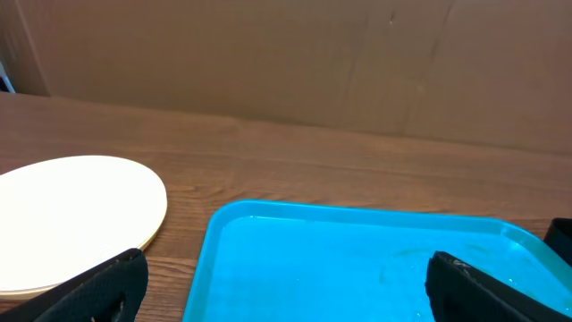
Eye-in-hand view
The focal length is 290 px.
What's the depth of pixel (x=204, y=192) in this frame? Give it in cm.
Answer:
~38.2 cm
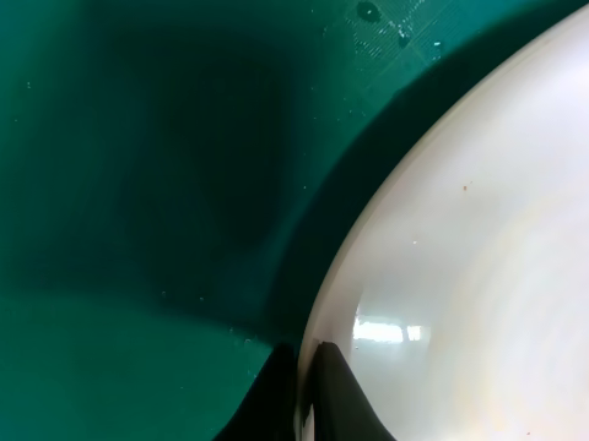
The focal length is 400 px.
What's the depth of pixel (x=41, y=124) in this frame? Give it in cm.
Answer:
~8.2 cm
